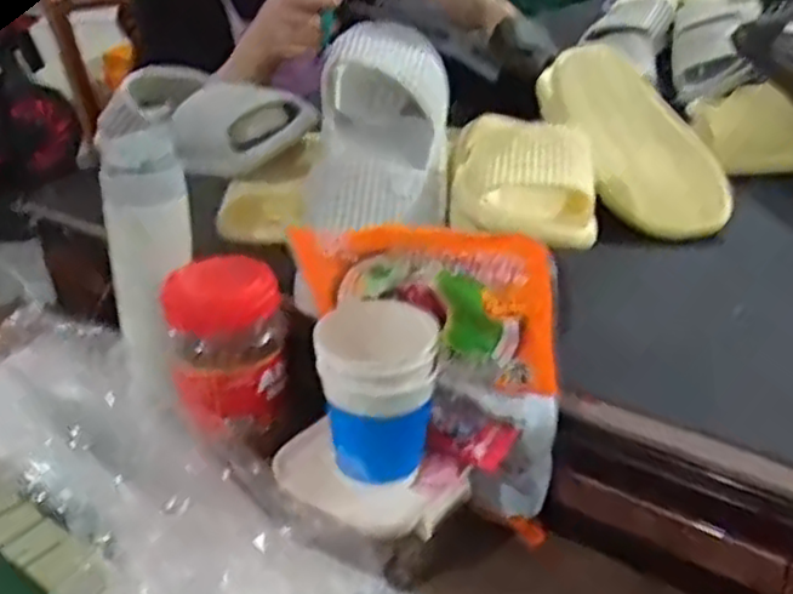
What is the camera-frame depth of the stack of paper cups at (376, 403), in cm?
51.2
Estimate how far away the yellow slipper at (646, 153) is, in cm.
78.0
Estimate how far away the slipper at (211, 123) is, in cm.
81.9
